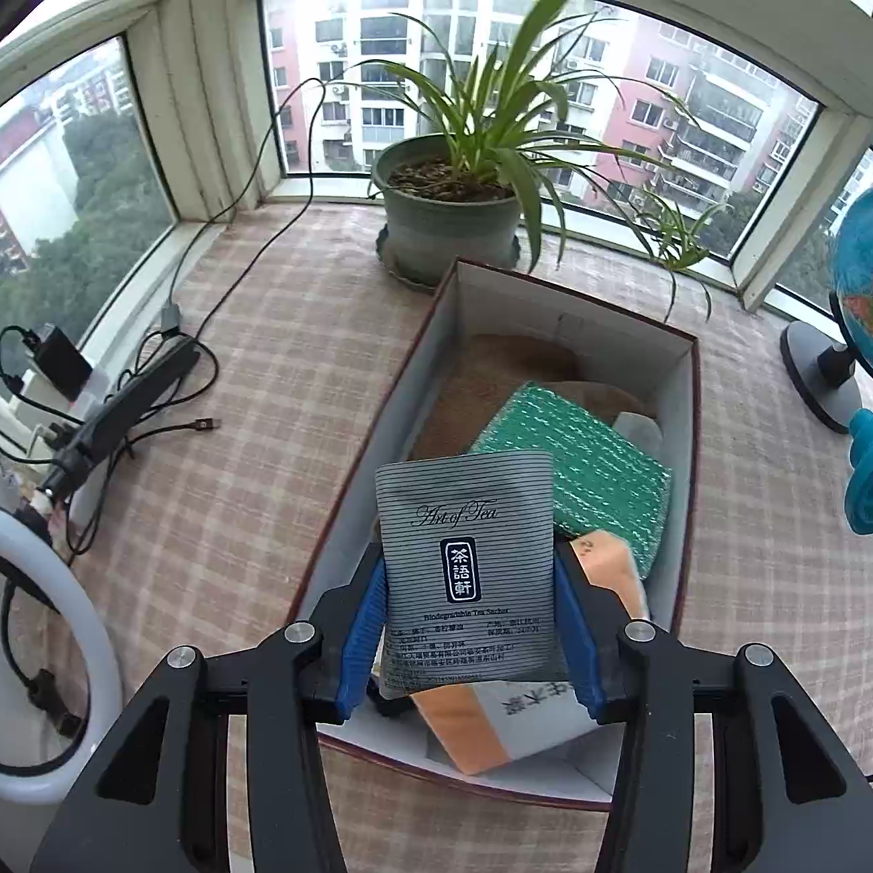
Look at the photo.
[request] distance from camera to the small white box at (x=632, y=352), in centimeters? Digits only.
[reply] 29.7
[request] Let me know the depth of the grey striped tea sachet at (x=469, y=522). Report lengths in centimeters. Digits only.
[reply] 10.6
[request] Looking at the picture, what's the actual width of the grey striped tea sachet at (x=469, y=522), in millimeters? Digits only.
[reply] 44
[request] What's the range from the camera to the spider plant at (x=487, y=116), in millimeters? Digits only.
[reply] 268
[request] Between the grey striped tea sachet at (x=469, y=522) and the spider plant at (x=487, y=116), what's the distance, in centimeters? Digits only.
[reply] 34.1
